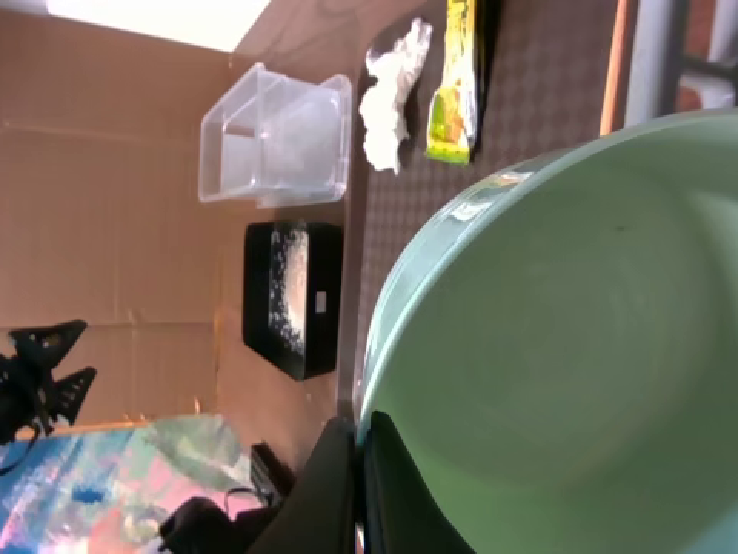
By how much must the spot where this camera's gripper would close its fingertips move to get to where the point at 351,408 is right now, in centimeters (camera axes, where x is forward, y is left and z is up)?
(43.1, 1.5, -10.4)

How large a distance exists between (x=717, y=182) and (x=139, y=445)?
4.075ft

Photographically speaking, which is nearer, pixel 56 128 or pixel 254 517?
pixel 254 517

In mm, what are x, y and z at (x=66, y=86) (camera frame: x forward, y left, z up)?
(958, 601, 378)

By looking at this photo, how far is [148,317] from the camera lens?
106.5cm

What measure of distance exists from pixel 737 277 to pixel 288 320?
0.60m

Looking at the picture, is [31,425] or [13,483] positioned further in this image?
[13,483]

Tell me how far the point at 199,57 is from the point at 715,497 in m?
1.17

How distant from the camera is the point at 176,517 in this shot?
598 millimetres

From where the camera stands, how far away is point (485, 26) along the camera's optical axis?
351mm

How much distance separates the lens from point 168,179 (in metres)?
1.06

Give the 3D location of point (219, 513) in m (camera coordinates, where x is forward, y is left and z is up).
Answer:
(0.600, 0.183, -0.288)

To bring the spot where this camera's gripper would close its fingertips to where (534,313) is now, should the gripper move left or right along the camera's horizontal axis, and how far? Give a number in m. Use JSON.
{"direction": "right", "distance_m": 0.051}

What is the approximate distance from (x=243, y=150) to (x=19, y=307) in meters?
0.57

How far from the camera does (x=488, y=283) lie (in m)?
0.14

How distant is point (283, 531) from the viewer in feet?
0.18

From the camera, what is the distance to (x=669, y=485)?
5.64 inches

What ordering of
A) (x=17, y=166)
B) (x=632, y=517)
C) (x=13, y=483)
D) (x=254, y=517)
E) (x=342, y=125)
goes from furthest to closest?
(x=13, y=483)
(x=17, y=166)
(x=254, y=517)
(x=342, y=125)
(x=632, y=517)

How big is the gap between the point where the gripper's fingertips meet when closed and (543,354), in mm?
78

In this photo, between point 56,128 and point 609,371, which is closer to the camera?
point 609,371

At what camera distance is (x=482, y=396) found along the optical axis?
0.485 ft

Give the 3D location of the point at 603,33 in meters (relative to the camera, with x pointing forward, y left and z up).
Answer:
(0.271, -0.126, 0.132)

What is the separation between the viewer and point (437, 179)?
40.0 cm

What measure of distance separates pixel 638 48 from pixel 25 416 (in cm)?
63.9

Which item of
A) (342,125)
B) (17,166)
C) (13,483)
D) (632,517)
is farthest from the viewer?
(13,483)

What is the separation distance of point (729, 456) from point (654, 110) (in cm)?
9.9

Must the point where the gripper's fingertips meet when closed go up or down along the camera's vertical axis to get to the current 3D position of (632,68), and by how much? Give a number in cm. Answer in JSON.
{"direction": "up", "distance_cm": 9.7}
